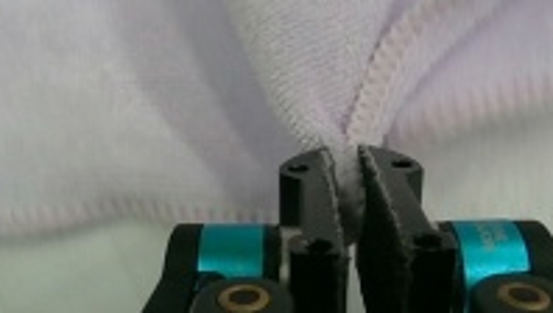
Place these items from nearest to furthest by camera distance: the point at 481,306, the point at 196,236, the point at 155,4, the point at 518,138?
the point at 481,306 < the point at 196,236 < the point at 518,138 < the point at 155,4

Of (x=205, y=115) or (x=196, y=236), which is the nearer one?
(x=196, y=236)

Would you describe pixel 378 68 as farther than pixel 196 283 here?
Yes

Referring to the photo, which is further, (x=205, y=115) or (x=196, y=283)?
(x=205, y=115)

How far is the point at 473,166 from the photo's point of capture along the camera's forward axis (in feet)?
0.372

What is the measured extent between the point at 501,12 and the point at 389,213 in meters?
0.070

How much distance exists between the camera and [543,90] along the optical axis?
0.117 m

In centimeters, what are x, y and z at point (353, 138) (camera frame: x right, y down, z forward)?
(1.4, -0.3, 11.1)

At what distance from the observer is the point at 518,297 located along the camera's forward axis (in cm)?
6.9

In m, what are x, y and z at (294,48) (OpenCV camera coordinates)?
(0.003, -0.020, 0.115)

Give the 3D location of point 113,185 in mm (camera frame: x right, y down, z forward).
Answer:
(-34, 6, 125)

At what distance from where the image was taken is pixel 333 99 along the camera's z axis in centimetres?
11.3

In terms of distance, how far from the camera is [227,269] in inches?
3.28

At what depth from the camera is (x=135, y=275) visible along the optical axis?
0.396 feet

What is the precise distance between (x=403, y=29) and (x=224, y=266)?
6.5 centimetres

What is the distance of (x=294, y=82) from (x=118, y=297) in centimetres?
5.4

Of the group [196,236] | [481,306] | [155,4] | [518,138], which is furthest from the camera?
[155,4]

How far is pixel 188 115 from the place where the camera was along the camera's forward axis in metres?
0.131

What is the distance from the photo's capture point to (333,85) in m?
0.113

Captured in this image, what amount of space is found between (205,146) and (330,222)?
0.165ft

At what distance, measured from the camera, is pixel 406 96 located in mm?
119
